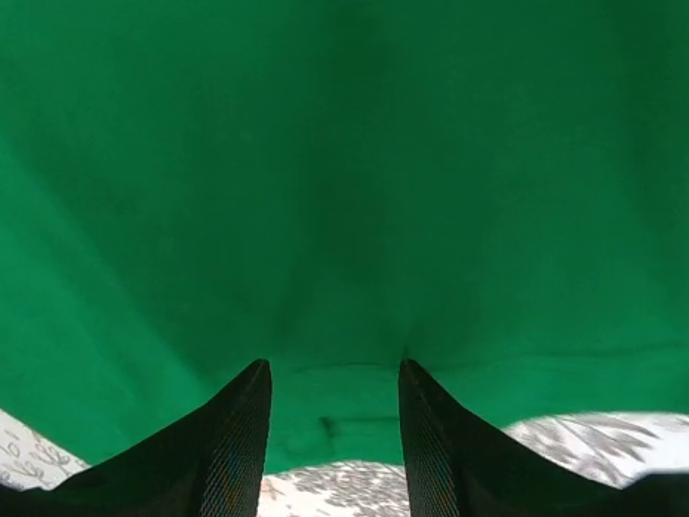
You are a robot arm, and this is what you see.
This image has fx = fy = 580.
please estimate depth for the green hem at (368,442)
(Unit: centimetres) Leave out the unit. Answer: 19.5
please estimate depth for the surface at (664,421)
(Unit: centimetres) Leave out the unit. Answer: 16.7
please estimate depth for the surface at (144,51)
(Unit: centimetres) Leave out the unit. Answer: 11.7
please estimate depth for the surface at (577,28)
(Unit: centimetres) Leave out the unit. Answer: 10.3
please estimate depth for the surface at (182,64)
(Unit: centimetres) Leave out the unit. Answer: 11.8
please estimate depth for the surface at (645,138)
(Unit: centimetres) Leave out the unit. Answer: 11.4
